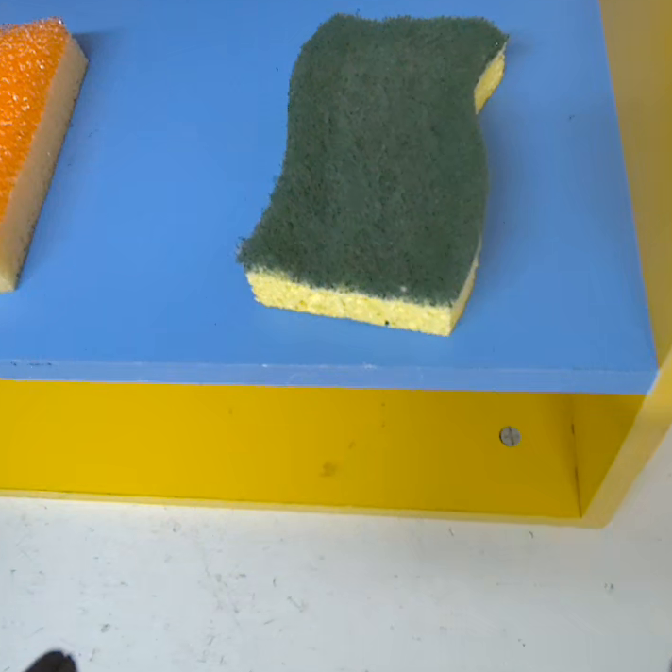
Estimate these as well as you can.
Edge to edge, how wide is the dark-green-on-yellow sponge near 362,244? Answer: 0.064 meters
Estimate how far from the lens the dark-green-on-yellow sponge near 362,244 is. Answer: 0.184 meters
